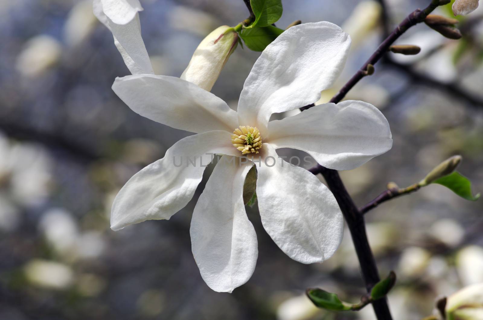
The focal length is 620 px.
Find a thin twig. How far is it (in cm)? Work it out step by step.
Pixel: (388, 196)
Endpoints: (359, 209), (417, 184)
Size in the image = √((417 - 359)² + (209 - 184)²) = 63 px
Real size ≈ 2.6 cm
Depth = focal length × real size / size in the image = 620 × 2.6 / 63 = 25.6 cm
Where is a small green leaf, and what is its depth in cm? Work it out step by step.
Pixel: (327, 300)
Endpoints: (305, 292), (350, 309)
Size in the image = √((350 - 305)² + (309 - 292)²) = 48 px
Real size ≈ 1.9 cm
Depth = focal length × real size / size in the image = 620 × 1.9 / 48 = 24.5 cm
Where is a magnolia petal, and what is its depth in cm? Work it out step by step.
Pixel: (223, 229)
Endpoints: (223, 155), (223, 291)
Size in the image = 291 - 155 = 136 px
Real size ≈ 4.7 cm
Depth = focal length × real size / size in the image = 620 × 4.7 / 136 = 21.4 cm
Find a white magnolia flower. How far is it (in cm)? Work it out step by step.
Pixel: (259, 141)
Endpoints: (112, 228), (348, 49)
Size in the image = √((348 - 112)² + (228 - 49)²) = 296 px
Real size ≈ 10.2 cm
Depth = focal length × real size / size in the image = 620 × 10.2 / 296 = 21.4 cm
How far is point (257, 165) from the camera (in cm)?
22.5
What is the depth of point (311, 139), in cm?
21.8
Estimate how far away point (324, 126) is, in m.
0.213
